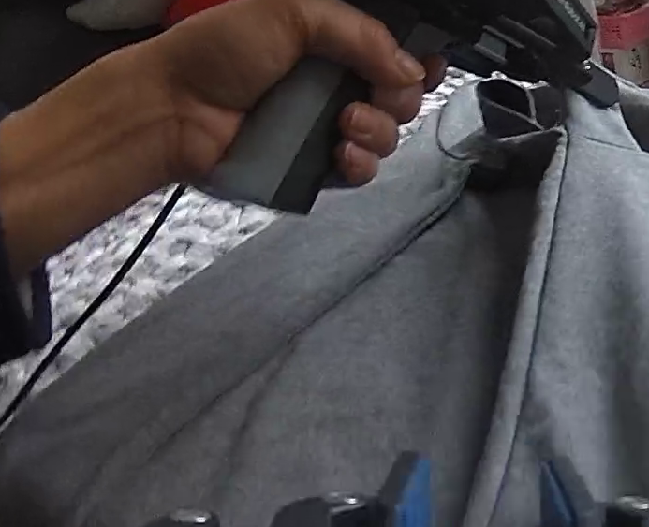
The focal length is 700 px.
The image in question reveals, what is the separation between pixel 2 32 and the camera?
3.039 feet

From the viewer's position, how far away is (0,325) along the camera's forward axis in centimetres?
24.7

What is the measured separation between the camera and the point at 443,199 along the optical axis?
364mm

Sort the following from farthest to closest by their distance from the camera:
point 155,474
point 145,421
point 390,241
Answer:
1. point 390,241
2. point 145,421
3. point 155,474

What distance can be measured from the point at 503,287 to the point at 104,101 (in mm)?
176

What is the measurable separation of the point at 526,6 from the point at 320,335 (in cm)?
16.6

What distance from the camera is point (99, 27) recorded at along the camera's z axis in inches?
38.11

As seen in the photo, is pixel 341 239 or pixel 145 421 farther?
pixel 341 239

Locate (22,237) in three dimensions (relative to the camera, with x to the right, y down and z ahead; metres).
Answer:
(-0.115, -0.011, 0.247)

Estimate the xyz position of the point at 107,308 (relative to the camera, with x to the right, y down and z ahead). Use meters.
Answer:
(-0.127, 0.024, 0.391)

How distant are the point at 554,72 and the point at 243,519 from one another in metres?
0.251

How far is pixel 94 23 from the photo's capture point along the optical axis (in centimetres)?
96.4

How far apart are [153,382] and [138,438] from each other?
4.2 cm

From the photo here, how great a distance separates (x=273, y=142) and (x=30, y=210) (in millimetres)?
97

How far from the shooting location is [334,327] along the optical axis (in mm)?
289

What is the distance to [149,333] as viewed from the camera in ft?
1.088

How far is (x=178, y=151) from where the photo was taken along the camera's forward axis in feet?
0.873

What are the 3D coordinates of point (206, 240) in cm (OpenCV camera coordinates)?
(-7.5, -1.5, 43.6)

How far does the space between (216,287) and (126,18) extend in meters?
0.712

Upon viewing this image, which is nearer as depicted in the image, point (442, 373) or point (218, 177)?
point (442, 373)

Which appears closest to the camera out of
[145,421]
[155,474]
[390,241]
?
[155,474]

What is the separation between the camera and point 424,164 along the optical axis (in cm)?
42.4

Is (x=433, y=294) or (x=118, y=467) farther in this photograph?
(x=433, y=294)
